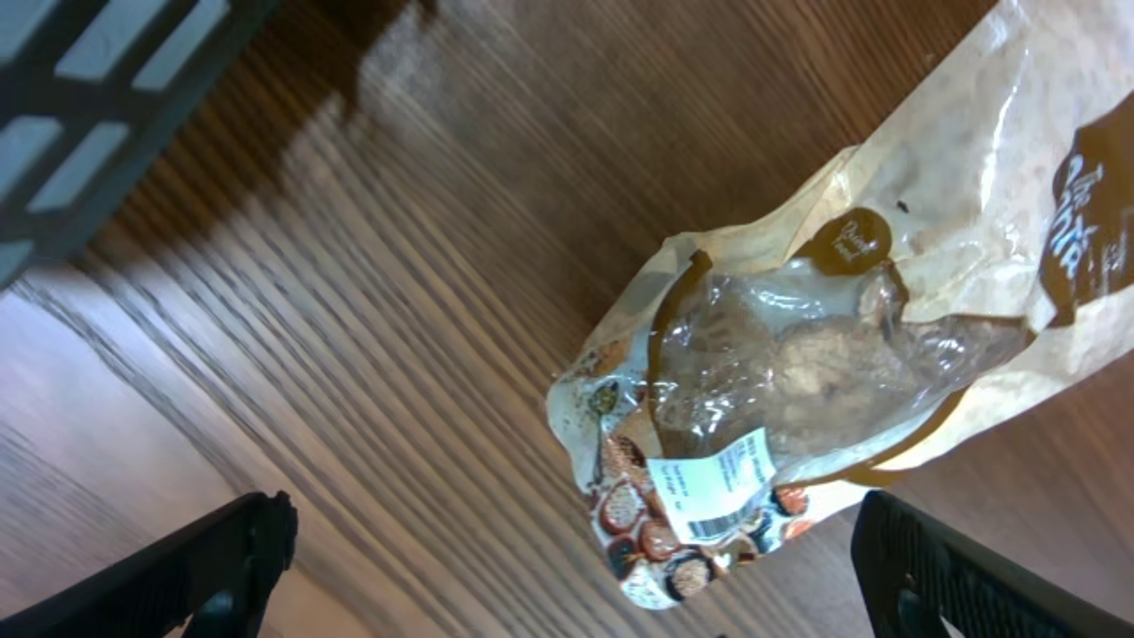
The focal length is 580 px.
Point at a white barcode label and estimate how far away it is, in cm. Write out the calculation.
Position in the image: (709, 502)
Opposite edges: (663, 508), (772, 478)
Size in the image = √((772 − 663)² + (508 − 478)²) = 113 px
Real size ≈ 3.7 cm
Depth = focal length × real size / size in the image = 580 × 3.7 / 113 = 19.0 cm
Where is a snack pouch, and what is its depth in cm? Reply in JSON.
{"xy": [833, 337], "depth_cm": 17.0}
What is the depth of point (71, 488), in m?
0.195
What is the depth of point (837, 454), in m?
0.204
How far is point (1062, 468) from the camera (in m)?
0.226
